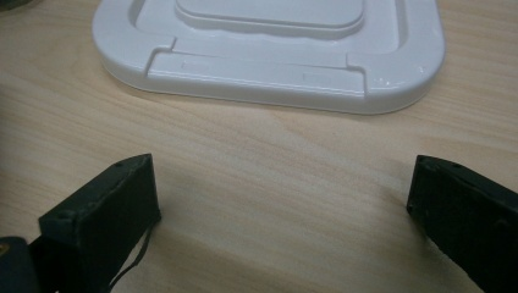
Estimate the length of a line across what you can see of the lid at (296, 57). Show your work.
True span ≈ 15.0 cm
Opposite edges: (103, 57), (444, 57)
Span in the image = 444 - 103 = 341 px
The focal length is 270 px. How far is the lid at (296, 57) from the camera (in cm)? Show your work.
Depth = focal length * true span / span in the image = 270 * 15.0 / 341 = 11.9 cm
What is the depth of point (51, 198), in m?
0.100
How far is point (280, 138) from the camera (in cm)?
11.1
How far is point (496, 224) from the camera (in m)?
0.058
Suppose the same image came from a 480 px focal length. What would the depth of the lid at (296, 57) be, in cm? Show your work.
Depth = focal length * true span / span in the image = 480 * 15.0 / 341 = 21.1 cm
